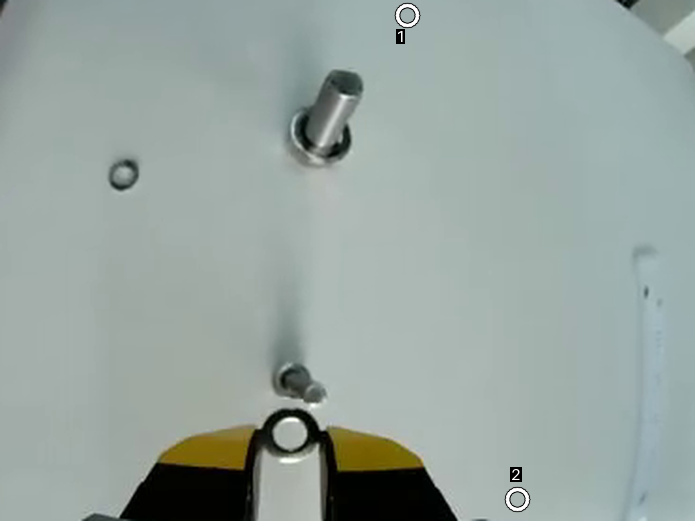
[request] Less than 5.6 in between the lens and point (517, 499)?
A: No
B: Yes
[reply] A: No
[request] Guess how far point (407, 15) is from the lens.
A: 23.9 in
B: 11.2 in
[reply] B: 11.2 in
